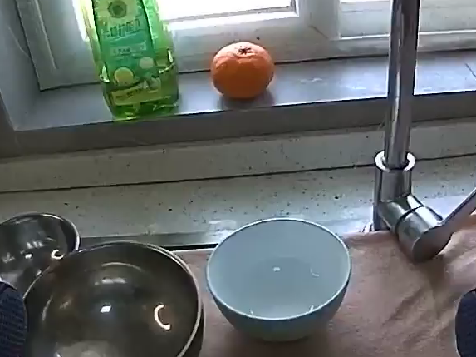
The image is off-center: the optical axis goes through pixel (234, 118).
[request] Where would the tall chrome faucet be in the camera's coordinate system (x forward, y left, z up)? Give x, y, z in cm.
[reply] (41.6, -15.8, -8.2)
